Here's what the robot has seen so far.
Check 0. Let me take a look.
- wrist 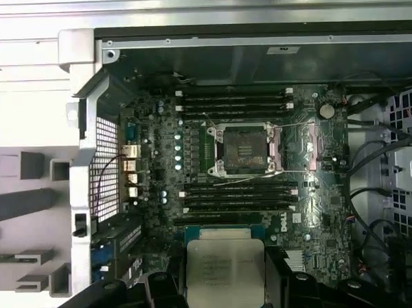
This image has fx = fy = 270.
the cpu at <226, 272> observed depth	145 mm
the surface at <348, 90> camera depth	389 mm
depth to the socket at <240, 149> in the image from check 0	375 mm
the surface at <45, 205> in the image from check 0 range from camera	382 mm
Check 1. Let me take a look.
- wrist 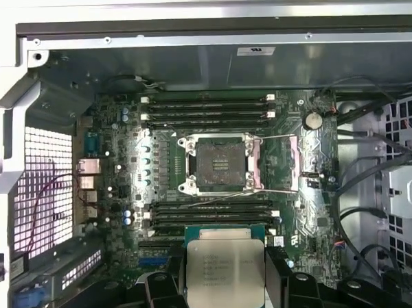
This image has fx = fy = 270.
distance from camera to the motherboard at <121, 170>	336 mm
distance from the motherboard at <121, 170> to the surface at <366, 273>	321 mm
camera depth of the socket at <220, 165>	330 mm
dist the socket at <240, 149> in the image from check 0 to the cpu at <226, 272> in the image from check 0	243 mm
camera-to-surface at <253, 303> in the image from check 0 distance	145 mm
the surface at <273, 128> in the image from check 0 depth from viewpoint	371 mm
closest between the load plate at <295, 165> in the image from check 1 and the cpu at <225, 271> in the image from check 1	the cpu
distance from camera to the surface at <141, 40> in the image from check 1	187 mm
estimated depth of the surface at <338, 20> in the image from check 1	182 mm
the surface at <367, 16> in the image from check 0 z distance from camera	395 mm
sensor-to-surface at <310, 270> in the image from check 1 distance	325 mm
